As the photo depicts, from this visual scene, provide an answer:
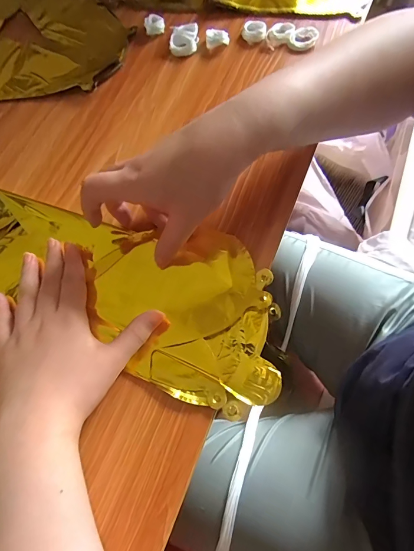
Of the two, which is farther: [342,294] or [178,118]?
[342,294]

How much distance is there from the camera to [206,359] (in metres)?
0.271

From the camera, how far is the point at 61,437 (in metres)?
0.222

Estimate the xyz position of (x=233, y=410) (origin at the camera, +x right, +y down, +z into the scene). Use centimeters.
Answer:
(2.1, 10.6, 26.0)

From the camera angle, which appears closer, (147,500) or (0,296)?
(147,500)

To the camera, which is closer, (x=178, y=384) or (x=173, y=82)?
(x=178, y=384)

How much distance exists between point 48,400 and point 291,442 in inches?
13.53

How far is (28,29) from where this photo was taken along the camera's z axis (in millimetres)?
433

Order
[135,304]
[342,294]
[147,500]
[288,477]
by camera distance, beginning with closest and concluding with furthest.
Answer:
[147,500]
[135,304]
[288,477]
[342,294]

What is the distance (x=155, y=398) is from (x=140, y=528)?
0.283 ft

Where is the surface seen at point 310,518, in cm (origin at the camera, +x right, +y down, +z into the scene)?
(12.3, 29.0, 39.4)

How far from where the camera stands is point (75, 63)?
0.403 metres

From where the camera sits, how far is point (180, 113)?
1.258 feet

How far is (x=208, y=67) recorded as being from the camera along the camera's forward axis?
1.285ft

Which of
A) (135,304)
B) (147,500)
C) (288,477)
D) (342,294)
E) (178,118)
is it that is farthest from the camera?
(342,294)

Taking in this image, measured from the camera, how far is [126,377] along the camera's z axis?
10.79 inches

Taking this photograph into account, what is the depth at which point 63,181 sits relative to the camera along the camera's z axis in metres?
0.350

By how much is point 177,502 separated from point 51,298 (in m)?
0.188

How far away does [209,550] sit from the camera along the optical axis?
0.427 meters

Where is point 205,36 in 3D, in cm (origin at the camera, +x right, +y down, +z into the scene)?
(-0.2, -29.4, 40.6)

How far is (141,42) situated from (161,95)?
91mm

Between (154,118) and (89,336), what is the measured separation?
0.854 ft

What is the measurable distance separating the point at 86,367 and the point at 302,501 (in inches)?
13.17
